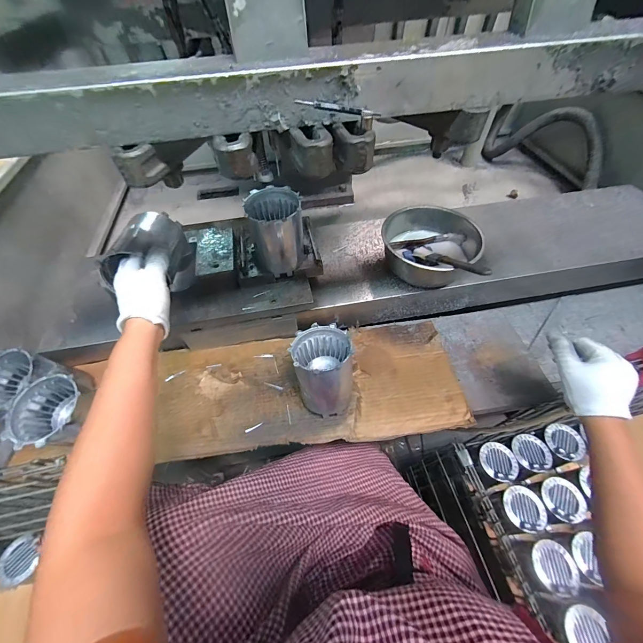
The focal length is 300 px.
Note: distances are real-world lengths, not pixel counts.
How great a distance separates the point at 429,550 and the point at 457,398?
241 millimetres

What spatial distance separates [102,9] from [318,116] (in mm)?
413

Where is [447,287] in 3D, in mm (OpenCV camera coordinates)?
(255, -70, 600)

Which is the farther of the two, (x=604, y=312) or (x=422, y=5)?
(x=604, y=312)

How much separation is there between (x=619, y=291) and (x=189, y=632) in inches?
38.83

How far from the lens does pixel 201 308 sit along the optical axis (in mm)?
524

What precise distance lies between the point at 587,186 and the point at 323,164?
1.025 meters

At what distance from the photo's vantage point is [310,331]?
48.0 cm

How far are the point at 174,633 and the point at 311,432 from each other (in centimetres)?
26.2

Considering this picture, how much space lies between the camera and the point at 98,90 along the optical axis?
0.213 metres

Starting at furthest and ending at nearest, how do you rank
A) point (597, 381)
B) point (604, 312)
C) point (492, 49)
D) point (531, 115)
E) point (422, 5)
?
point (531, 115) > point (604, 312) > point (422, 5) > point (597, 381) > point (492, 49)

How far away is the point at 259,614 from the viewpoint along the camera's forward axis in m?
0.357

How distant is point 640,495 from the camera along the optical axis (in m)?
0.349

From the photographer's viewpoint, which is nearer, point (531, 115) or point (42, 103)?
point (42, 103)

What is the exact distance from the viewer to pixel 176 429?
0.491m

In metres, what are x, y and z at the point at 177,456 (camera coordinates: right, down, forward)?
(-0.224, 0.210, 0.461)

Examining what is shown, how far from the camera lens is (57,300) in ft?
1.949

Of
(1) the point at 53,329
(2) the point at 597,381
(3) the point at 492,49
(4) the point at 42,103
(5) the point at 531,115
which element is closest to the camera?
(4) the point at 42,103

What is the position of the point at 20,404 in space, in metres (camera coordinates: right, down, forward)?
(-0.422, 0.116, 0.416)

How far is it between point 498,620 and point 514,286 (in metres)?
0.577

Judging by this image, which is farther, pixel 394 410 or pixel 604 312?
pixel 604 312

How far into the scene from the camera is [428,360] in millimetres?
552

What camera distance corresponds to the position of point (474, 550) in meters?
0.717
